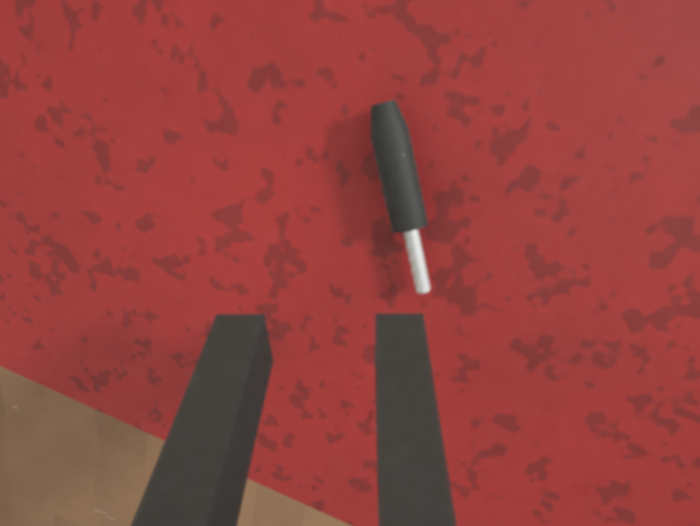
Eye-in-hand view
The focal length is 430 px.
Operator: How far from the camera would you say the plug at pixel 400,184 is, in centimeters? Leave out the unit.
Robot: 10.2
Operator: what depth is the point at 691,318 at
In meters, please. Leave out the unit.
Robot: 0.104
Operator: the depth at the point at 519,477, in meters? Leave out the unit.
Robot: 0.131
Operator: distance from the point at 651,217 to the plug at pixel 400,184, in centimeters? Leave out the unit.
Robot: 6.0
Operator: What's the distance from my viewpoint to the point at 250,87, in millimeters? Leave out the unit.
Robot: 113
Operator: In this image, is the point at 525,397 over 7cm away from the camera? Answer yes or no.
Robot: Yes
